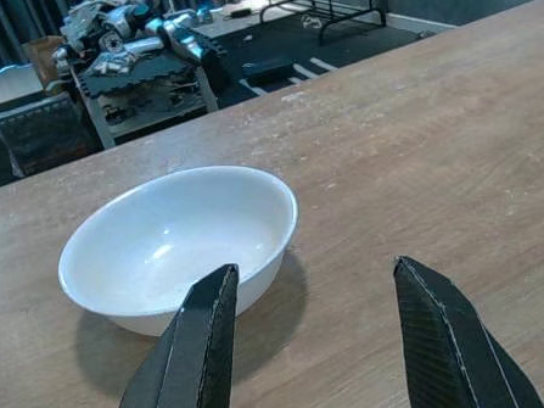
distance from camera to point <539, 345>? 24.5 cm.
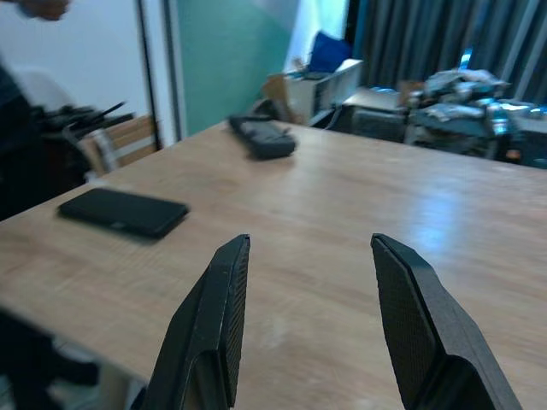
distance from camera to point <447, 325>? 7.0 cm.
